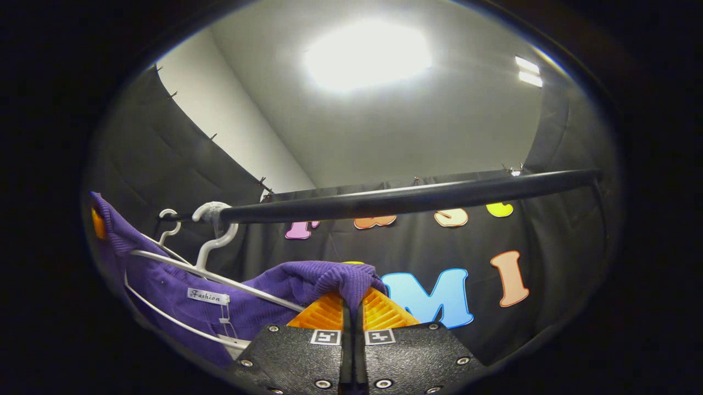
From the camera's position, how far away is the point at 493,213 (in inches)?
26.36

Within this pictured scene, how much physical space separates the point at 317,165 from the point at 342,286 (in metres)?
2.689

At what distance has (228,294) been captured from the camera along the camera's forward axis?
0.122 m

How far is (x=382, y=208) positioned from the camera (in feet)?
0.328

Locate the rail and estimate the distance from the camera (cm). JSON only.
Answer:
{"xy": [412, 200], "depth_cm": 9.5}

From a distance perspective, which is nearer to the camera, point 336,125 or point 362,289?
point 362,289

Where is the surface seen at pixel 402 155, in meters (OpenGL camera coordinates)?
(0.662, 0.699, -2.235)

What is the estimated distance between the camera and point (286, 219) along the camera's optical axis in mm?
118

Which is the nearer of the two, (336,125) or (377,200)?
(377,200)

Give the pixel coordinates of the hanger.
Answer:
(214, 244)

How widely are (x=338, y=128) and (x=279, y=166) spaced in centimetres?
96.8

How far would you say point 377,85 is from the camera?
1.445 meters

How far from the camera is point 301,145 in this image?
234.0 cm

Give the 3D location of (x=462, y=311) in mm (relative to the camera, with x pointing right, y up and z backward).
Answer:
(372, -426, -397)

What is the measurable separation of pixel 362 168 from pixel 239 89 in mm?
2218

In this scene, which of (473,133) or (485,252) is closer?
(485,252)

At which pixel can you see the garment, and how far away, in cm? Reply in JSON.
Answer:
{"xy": [256, 309], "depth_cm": 12.0}

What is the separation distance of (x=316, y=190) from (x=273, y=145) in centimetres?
144.2

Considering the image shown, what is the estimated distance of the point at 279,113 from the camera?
188.0cm

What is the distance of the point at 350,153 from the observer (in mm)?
2338
